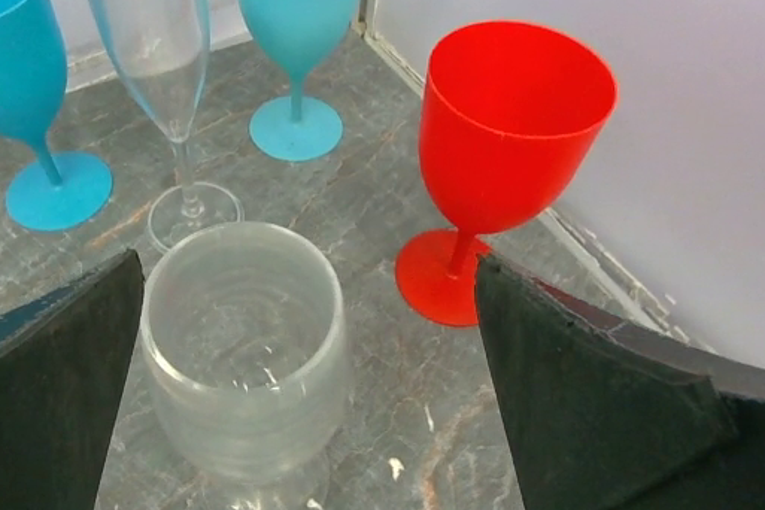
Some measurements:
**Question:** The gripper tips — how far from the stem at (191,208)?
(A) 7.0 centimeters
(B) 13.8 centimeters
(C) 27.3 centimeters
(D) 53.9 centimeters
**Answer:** C

